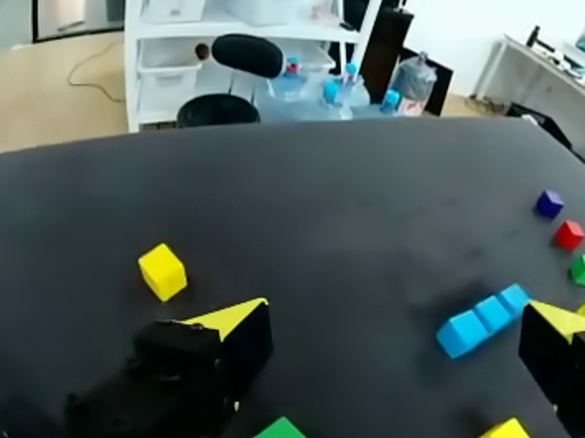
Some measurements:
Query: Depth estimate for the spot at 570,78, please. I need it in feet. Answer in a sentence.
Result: In camera coordinates, the spot at 570,78 has a depth of 5.5 ft.
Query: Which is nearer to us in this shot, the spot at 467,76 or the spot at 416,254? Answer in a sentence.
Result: Of the spot at 467,76 and the spot at 416,254, the one in front from the camera's view is the spot at 416,254.
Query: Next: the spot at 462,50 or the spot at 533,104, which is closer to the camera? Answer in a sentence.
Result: The spot at 462,50 and the spot at 533,104 differ in depth, and the closer of them is the spot at 462,50.
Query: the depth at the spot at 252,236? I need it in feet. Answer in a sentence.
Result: In camera coordinates, the spot at 252,236 has a depth of 1.2 ft.
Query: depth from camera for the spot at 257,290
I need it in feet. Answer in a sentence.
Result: The spot at 257,290 lies at roughly 1.0 ft from the camera.
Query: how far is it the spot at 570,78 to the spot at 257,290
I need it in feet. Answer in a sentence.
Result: The distance separating the spot at 570,78 and the spot at 257,290 is roughly 8.5 ft.
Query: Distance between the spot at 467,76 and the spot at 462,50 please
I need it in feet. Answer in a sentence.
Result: The actual distance between the spot at 467,76 and the spot at 462,50 is close to 0.9 ft.
